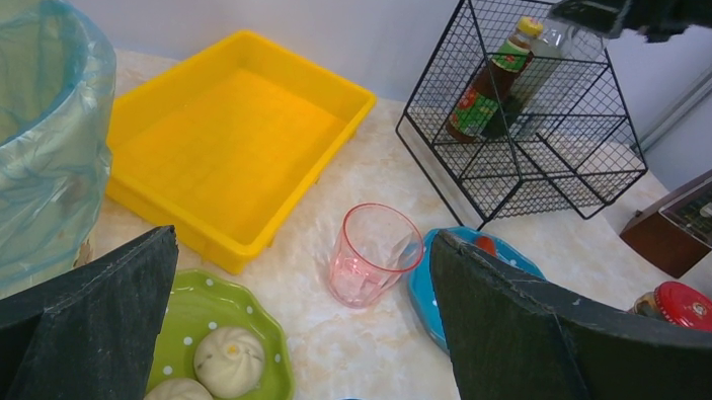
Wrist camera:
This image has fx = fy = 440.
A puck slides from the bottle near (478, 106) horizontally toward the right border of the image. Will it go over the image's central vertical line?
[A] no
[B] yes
A

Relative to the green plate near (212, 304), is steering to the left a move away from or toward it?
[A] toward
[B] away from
A

